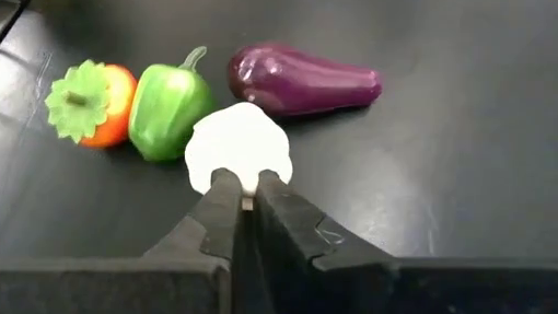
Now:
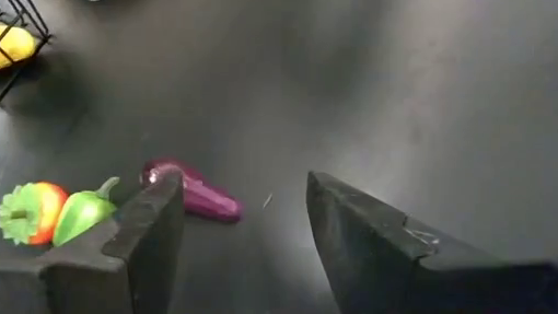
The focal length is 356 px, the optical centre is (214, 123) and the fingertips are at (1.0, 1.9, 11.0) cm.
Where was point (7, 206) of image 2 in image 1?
[58, 93]
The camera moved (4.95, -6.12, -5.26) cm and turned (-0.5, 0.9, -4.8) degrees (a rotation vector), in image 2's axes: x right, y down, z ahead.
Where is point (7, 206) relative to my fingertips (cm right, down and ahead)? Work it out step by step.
Same point in image 1: (58, 93)
Lens distortion: small
Without the rotation = (58, 93) rotated by (0.5, -0.9, 4.8) degrees = (54, 76)
Shift in y = 76 - 206 = -130 px
Pixels from centre = 76 - 123 = -47 px
Depth = (focal length * move down - pixels from centre * move ahead) / shift = (356 * (-6.12) - (-47) * (-5.26)) / (-130) = (-2178.72 - 247.22) / (-130) = -2425.94 / (-130) = 18.7 cm
Right of the camera = (x - centre x) * depth / focal length = (7 - 214) * 18.7 / 356 = -10.9 cm
Down from the camera = (y - centre y) * depth / focal length = (206 - 123) * 18.7 / 356 = 4.4 cm
Offset = (right, down, depth) - fingertips = (-10.9, 4.4, 18.7) - (1.0, 1.9, 11.0) = (-11.9, 2.5, 7.7) cm
Between the fingers? no
